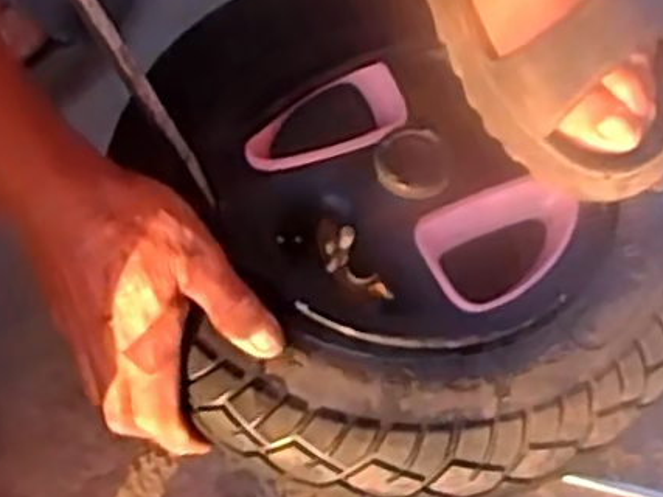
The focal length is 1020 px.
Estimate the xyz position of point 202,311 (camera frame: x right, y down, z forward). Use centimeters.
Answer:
(-6.4, 3.1, 50.3)

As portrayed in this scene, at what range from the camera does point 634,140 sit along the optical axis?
21.70 inches

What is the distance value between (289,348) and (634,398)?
0.583 feet

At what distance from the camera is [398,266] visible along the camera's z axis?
59.7cm

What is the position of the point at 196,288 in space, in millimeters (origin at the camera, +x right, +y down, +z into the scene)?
(-63, 19, 477)

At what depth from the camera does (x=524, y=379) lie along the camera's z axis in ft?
1.66

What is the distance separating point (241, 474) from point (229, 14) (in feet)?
0.89

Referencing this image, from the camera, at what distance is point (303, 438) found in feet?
1.62

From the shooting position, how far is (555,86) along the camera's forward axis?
55.2 centimetres

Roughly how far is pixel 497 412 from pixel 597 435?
0.06m

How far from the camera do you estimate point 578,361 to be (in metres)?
0.52

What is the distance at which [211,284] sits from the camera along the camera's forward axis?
479 mm

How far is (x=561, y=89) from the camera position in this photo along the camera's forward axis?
0.55 metres

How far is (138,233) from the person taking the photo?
0.46 meters

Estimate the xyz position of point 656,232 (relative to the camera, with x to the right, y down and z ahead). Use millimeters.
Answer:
(179, -9, 564)

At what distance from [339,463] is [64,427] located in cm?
18.8
